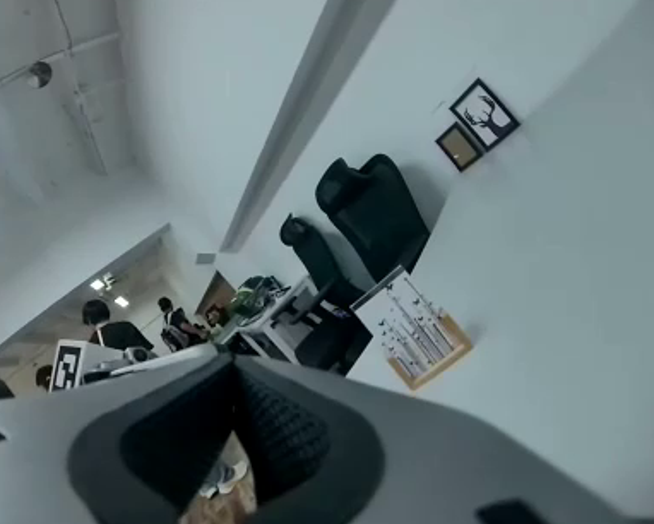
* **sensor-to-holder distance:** 33.2 cm
